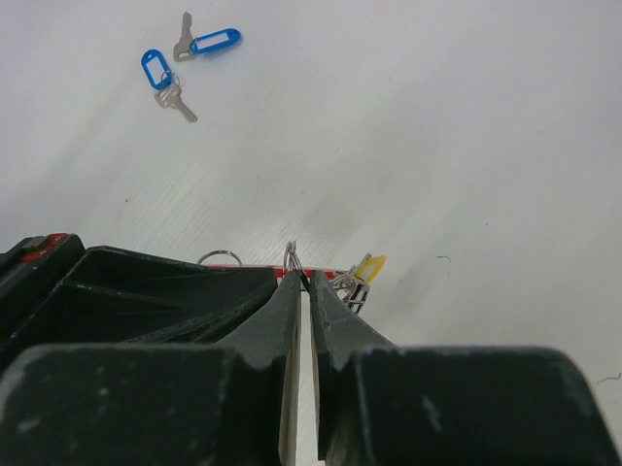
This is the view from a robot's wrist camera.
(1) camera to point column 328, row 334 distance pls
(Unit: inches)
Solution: 3.3
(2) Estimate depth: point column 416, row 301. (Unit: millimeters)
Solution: 289
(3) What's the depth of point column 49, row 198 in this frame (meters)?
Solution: 0.365
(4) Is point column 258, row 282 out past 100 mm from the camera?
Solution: Yes
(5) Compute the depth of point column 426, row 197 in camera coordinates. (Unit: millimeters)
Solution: 300
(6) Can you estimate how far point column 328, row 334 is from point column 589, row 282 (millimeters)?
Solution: 269
